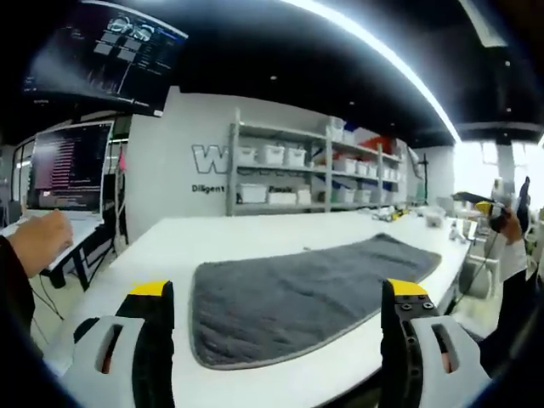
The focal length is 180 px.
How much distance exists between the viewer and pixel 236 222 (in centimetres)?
102.1

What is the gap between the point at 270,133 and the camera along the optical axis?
257.6 centimetres

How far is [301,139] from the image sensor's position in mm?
2931

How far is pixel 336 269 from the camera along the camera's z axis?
437 millimetres

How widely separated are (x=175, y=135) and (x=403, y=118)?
4.727m

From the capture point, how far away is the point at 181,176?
2.488 meters

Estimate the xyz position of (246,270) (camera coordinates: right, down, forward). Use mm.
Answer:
(-71, 167, 428)

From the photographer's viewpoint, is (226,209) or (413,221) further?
(226,209)

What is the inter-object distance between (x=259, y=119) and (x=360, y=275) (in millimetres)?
3082

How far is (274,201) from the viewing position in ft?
9.137

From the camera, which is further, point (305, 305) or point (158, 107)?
point (158, 107)

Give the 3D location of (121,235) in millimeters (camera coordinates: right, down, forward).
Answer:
(-2287, 466, 1947)

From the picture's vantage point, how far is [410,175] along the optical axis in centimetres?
434.9

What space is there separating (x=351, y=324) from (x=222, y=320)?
0.208 metres

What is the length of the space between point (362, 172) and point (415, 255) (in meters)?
3.102

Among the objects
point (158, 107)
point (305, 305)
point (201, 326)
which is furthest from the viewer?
point (158, 107)

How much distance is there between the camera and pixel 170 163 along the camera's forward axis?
7.813 feet
